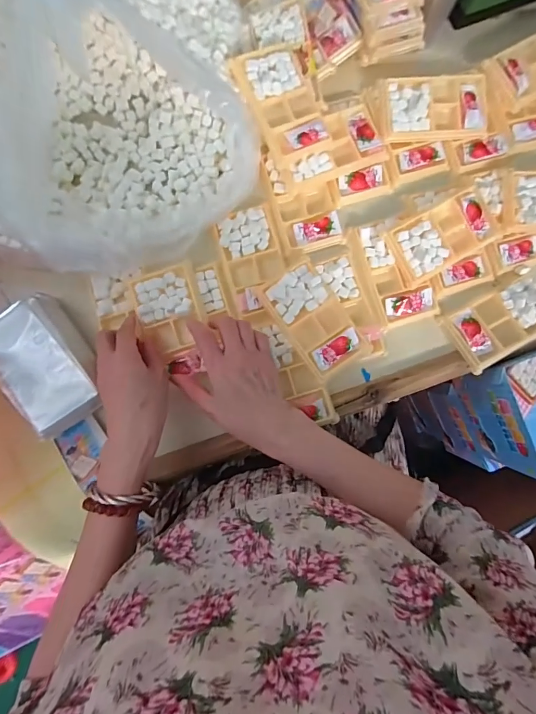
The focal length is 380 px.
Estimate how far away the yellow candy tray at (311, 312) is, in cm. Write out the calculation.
Endpoints: (282, 276), (344, 361)
True span ≈ 12.4 cm
Span in the image = √((344 − 282)² + (361 − 276)²) = 105 px
Depth = focal length × true span ÷ span in the image = 380 × 12.4 ÷ 105 = 44.9 cm
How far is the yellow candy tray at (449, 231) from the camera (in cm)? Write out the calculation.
Endpoints: (398, 267), (493, 217)
True span ≈ 13.2 cm
Span in the image = √((493 − 398)² + (267 − 217)²) = 107 px
Depth = focal length × true span ÷ span in the image = 380 × 13.2 ÷ 107 = 46.9 cm
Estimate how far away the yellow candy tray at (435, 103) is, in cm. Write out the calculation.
Endpoints: (383, 111), (487, 105)
True span ≈ 13.1 cm
Span in the image = √((487 − 383)² + (111 − 105)²) = 104 px
Depth = focal length × true span ÷ span in the image = 380 × 13.1 ÷ 104 = 47.9 cm
